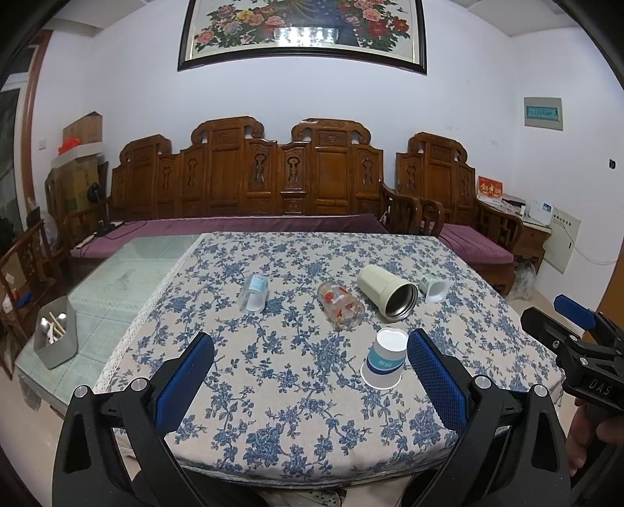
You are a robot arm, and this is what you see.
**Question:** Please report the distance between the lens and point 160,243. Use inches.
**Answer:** About 32.2 in.

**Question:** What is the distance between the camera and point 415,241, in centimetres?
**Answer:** 89.6 cm.

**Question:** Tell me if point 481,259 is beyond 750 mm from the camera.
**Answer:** yes

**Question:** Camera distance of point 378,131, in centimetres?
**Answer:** Around 141.5 cm.

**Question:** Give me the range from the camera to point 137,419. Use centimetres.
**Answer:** Approximately 4.6 cm.

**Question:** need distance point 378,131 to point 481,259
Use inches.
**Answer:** roughly 41.6 in

